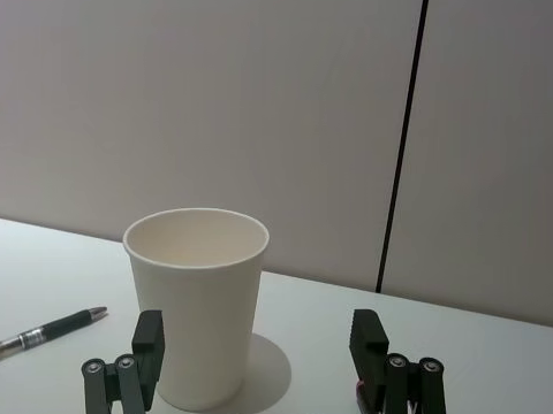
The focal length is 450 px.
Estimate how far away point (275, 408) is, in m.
0.30
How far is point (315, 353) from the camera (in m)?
0.35
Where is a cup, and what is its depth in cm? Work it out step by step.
Pixel: (195, 257)
Edges: (189, 208), (232, 395)
Size in the image = sqrt((232 - 189)^2 + (395 - 208)^2) = 192 px
Physical size ≈ 12.8 cm
Depth = focal length * physical size / size in the image = 450 * 12.8 / 192 = 30.0 cm
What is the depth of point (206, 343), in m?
0.26
